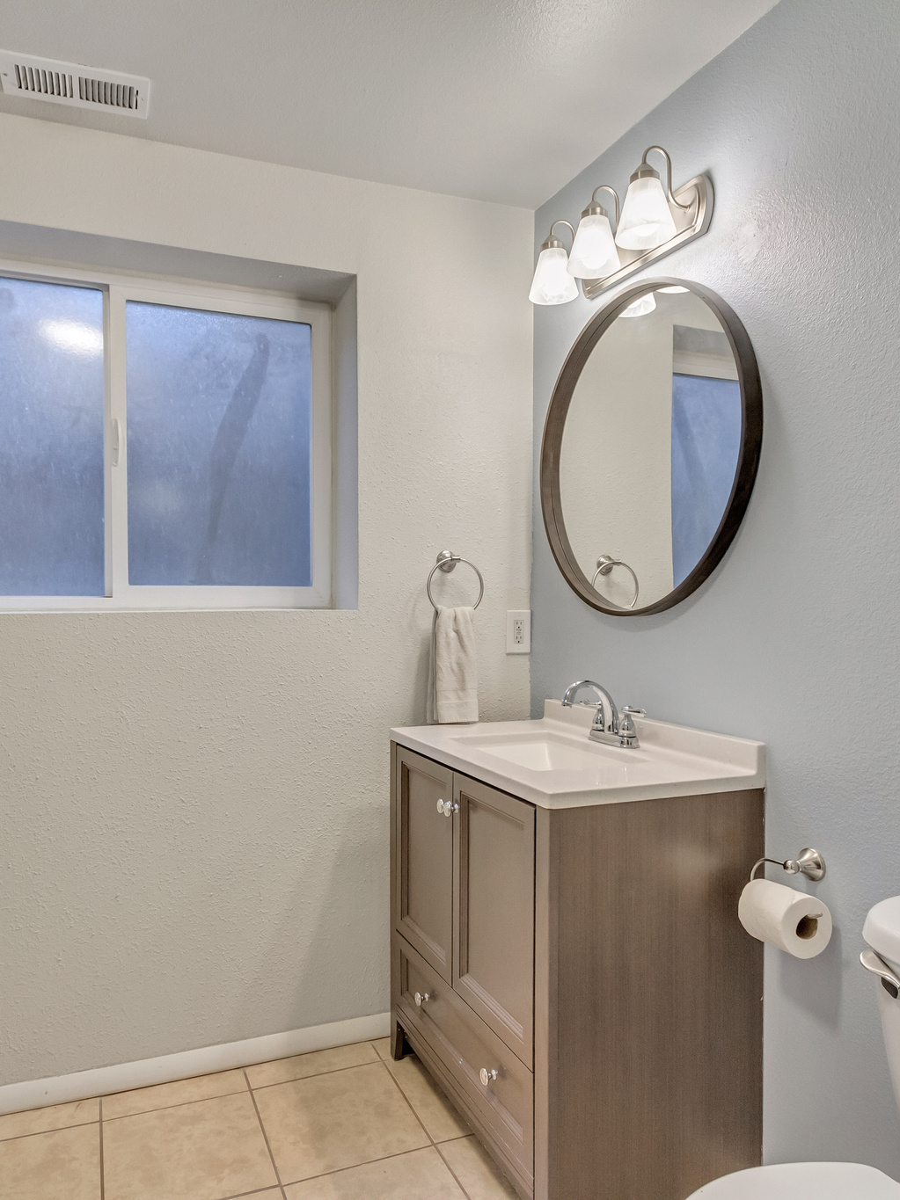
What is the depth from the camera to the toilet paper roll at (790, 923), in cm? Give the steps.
Edges: (739, 898), (830, 939)
Physical size across the view ~ 15.2 cm
Apparent size = sqrt((830 - 739)**2 + (939 - 898)**2) = 100 px
Focal length ~ 850 px
Distance = focal length * physical size / apparent size = 850 * 15.2 / 100 = 129.2 cm
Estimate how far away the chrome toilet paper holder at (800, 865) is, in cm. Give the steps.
Edges: (749, 869), (825, 870)
Physical size across the view ~ 12.3 cm
Apparent size = sqrt((825 - 749)**2 + (870 - 869)**2) = 76 px
Distance = focal length * physical size / apparent size = 850 * 12.3 / 76 = 137.6 cm
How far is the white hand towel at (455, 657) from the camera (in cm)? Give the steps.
Edges: (456, 606), (455, 722)
Physical size across the view ~ 28.1 cm
Apparent size = sqrt((456 - 455)**2 + (722 - 606)**2) = 116 px
Distance = focal length * physical size / apparent size = 850 * 28.1 / 116 = 205.9 cm
